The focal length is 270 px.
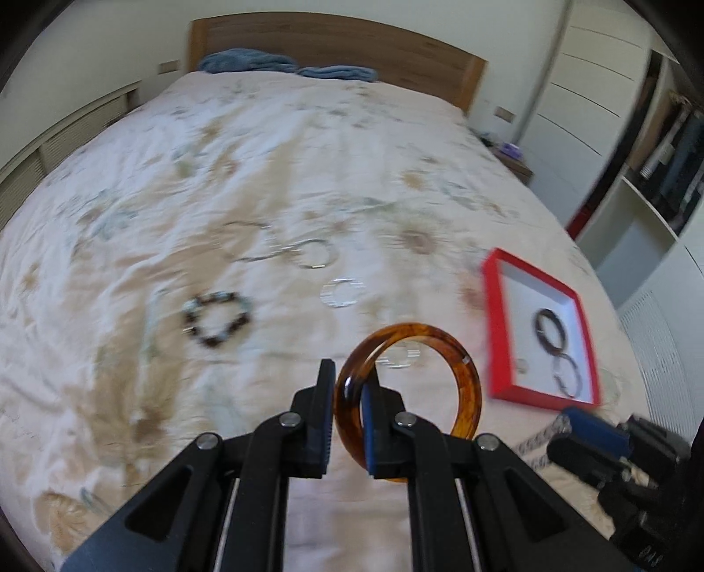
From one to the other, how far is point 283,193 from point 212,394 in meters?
0.300

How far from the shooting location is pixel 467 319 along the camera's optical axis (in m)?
0.303

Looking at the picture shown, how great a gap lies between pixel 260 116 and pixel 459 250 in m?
0.659

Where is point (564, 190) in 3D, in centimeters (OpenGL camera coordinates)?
(131.3, 64.6, -116.0)

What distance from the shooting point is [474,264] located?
0.362m

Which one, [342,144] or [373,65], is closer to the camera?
[342,144]

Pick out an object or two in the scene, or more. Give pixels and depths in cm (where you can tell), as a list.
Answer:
- floral bedspread (219, 153): 43.7 cm
- thin silver bangle (314, 254)
- dark beaded bracelet (218, 318)
- wardrobe (616, 110)
- chain (246, 242)
- amber tortoiseshell bangle (466, 386)

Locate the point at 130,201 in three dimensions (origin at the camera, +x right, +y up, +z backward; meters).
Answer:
(-0.333, 0.145, -0.293)

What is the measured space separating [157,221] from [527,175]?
1.996 metres

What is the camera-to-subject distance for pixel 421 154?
2.060 feet

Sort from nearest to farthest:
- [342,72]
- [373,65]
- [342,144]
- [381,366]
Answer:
1. [381,366]
2. [342,144]
3. [342,72]
4. [373,65]

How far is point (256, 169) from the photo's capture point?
373 millimetres

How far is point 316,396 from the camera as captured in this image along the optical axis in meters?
0.092

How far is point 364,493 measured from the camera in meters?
0.174

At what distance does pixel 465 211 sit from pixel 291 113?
0.573 m

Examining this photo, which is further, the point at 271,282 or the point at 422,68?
the point at 422,68

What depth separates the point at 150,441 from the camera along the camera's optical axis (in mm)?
158

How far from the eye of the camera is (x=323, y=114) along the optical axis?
694 millimetres
